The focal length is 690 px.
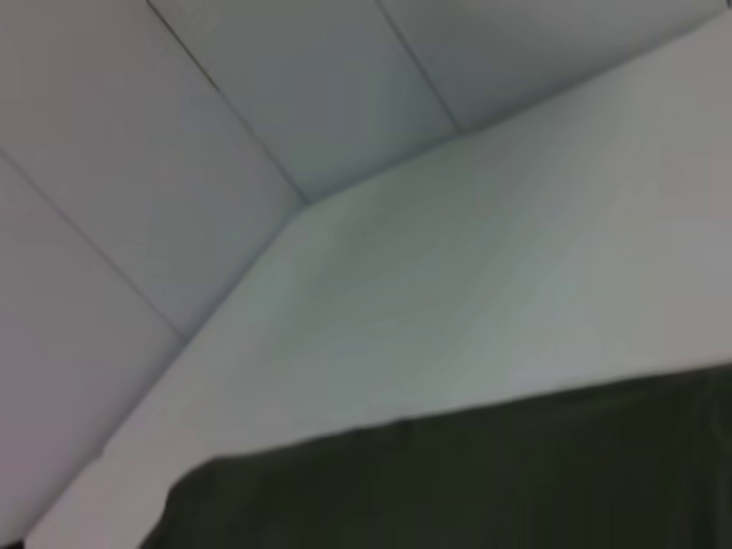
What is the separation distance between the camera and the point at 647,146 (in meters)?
0.681

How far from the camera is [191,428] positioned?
2.736ft

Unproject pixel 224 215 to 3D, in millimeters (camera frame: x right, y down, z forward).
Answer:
(-259, -106, 1212)

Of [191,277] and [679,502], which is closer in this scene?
[679,502]

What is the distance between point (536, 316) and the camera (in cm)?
56.1

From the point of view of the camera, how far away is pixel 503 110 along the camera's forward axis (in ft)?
3.416

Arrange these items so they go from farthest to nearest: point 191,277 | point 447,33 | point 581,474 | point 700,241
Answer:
point 191,277, point 447,33, point 700,241, point 581,474

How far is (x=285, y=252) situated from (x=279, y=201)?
0.158 metres

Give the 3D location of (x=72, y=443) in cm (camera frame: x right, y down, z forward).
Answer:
(-41.2, 23.0, 96.0)

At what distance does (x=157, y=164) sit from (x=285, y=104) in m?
0.239

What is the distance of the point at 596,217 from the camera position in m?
0.630

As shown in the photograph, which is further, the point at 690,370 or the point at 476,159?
the point at 476,159

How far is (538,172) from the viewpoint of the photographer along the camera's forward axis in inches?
31.31

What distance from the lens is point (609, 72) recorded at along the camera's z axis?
0.919 m

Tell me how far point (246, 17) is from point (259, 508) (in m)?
0.807

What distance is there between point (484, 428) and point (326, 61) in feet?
2.558

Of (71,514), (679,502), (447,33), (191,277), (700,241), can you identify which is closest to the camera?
(679,502)

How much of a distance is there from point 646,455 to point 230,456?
447 millimetres

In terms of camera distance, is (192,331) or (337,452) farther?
(192,331)

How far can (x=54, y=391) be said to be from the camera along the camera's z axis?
95.3cm

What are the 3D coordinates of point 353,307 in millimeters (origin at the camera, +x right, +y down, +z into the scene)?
(-22, 36, 812)

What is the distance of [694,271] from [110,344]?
81.9 cm

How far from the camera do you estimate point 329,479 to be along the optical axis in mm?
561
